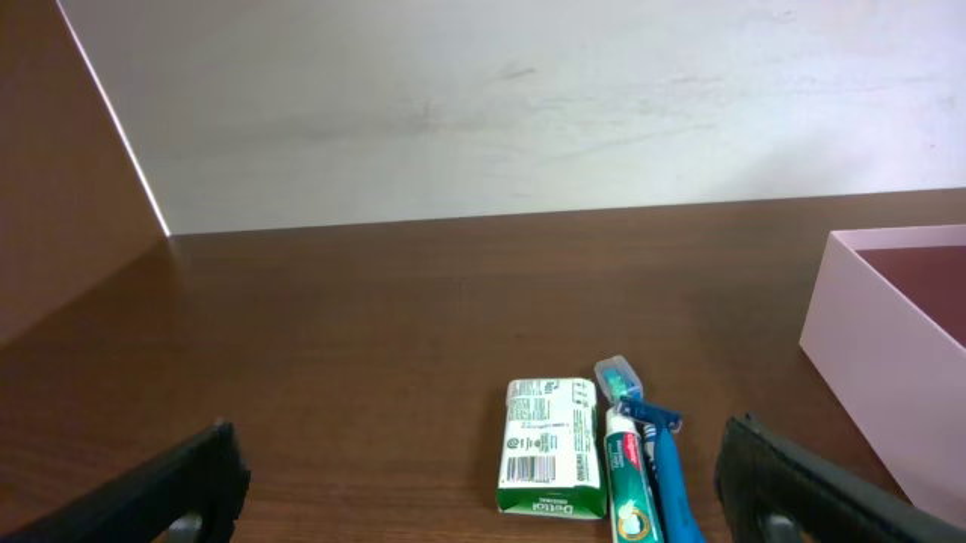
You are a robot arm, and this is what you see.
Q1. How far does the hand have to reach forward to get level with the toothpaste tube near (636, 518)? Use millimetres. Leave out the unit.
A1. 92

Q2. How far laterally do the gripper fingers have to travel to be aligned with the toothpaste tube near (636, 518)? Use millimetres. Leave out the unit. Positive means right.
A2. +76

